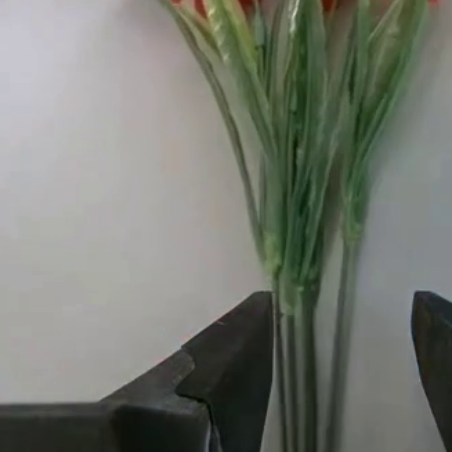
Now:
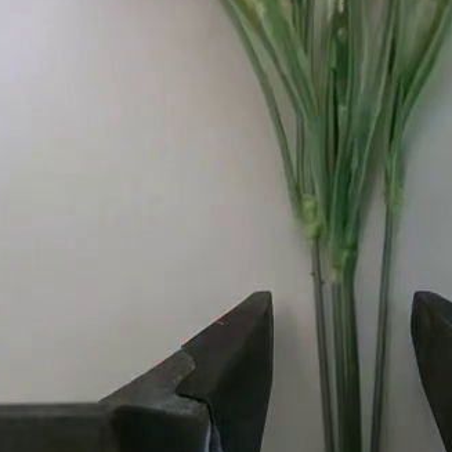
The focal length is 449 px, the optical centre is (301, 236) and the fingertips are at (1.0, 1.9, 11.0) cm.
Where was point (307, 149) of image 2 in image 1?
[269, 187]
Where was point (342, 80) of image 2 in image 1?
[300, 123]
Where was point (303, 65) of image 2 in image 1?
[265, 110]
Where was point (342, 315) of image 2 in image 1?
[301, 340]
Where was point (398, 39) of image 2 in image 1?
[356, 80]
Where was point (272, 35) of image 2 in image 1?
[237, 84]
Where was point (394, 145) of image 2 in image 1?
[351, 183]
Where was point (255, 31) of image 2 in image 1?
[224, 75]
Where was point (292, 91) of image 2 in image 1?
[254, 132]
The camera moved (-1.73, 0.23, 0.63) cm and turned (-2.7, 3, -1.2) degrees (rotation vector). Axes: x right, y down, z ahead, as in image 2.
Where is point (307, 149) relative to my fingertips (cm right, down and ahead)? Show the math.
Match in image 1: (269, 187)
Lens distortion: small
Without the rotation = (269, 187) rotated by (2.7, -3, 1.2) degrees = (246, 164)
Disparity in x = 246 − 307 = -61 px
Pixels from centre = 246 − 301 = -55 px
Depth = (focal length × move right − pixels from centre × move ahead) ÷ disparity = (449 × (-1.73) − (-55) × 0.63) ÷ (-61) = (-776.77 − (-34.65)) ÷ (-61) = -742.12 ÷ (-61) = 12.2 cm
Right of the camera = (x − centre x) × depth ÷ focal length = (307 − 301) × 12.2 ÷ 449 = 0.2 cm
Down from the camera = (y − centre y) × depth ÷ focal length = (149 − 236) × 12.2 ÷ 449 = -2.4 cm
Offset = (right, down, depth) − fingertips = (0.2, -2.4, 12.2) − (1.0, 1.9, 11.0) = (-0.8, -4.3, 1.2) cm
Is that point where the fingertips would close? no
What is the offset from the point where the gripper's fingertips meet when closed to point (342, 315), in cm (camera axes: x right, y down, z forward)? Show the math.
Match in image 1: (301, 340)
Lens distortion: small
Without the rotation = (301, 340) rotated by (2.7, -3, 1.2) degrees = (276, 318)
Disparity in x = 276 − 342 = -66 px
Pixels from centre = 276 − 301 = -25 px
Depth = (focal length × move right − pixels from centre × move ahead) ÷ disparity = (449 × (-1.73) − (-25) × 0.63) ÷ (-66) = (-776.77 − (-15.75)) ÷ (-66) = -761.02 ÷ (-66) = 11.5 cm
Right of the camera = (x − centre x) × depth ÷ focal length = (342 − 301) × 11.5 ÷ 449 = 1.1 cm
Down from the camera = (y − centre y) × depth ÷ focal length = (315 − 236) × 11.5 ÷ 449 = 2.0 cm
Offset = (right, down, depth) − fingertips = (1.1, 2.0, 11.5) − (1.0, 1.9, 11.0) = (0.1, 0.1, 0.5) cm
Is that point where the fingertips would close? yes
